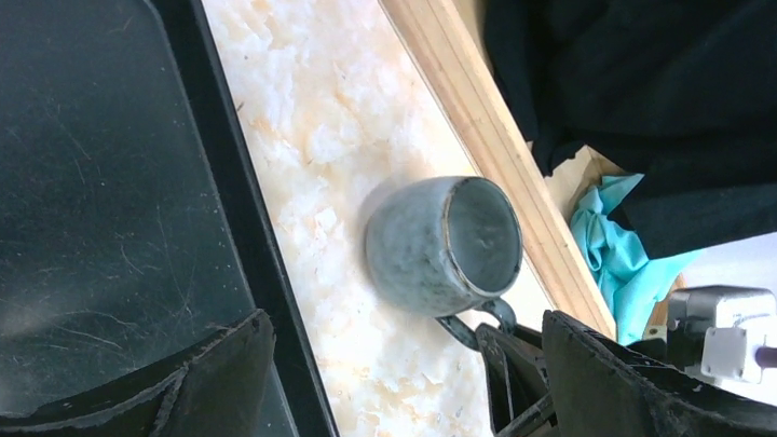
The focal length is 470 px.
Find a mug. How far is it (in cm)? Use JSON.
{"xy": [444, 234], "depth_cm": 27.4}
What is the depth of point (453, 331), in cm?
36.9
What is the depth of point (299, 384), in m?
0.281
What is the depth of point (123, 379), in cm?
8.9
